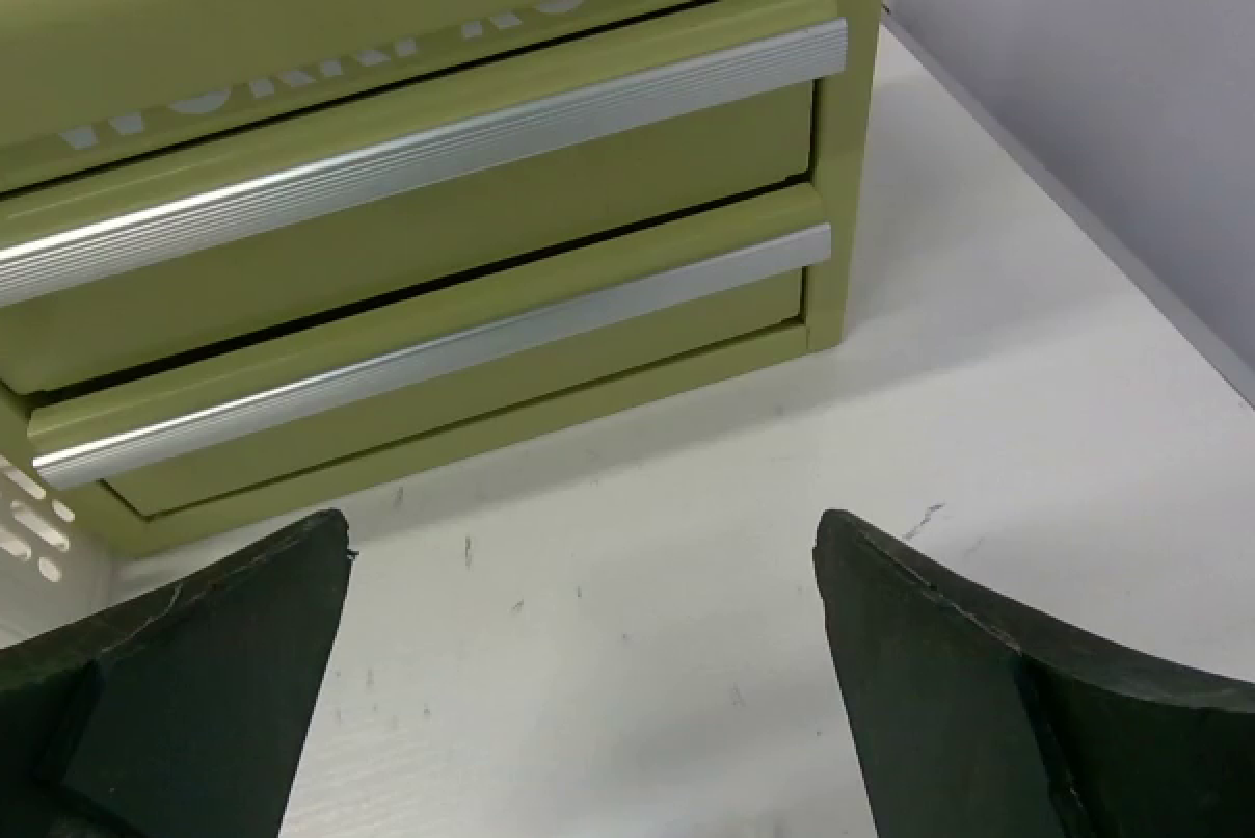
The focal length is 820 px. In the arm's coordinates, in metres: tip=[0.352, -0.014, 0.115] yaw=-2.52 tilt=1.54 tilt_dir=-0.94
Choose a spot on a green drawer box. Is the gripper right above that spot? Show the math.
Green drawer box: pixel (385, 206)
Going straight down, the gripper lands at: (646, 724)
Gap right in the picture ~ -0.055 m
Gap up in the picture ~ 0.101 m
Picture right, in the arm's axes = (cos(yaw), sin(yaw)) = (cos(-2.52), sin(-2.52)) = (-0.813, -0.582)
Picture up, in the arm's axes = (-sin(yaw), cos(yaw)) = (0.582, -0.813)
Move = gap right * picture right + gap up * picture up = -0.055 * (-0.813, -0.582) + 0.101 * (0.582, -0.813) = (0.103, -0.050) m
Goal = tip + move = (0.352, -0.014) + (0.103, -0.050) = (0.455, -0.064) m
Length of the move = sqrt(0.103**2 + (-0.050)**2) = 0.114 m
Lined up (within 0.02 m)? 0.114 >= 0.02, so no
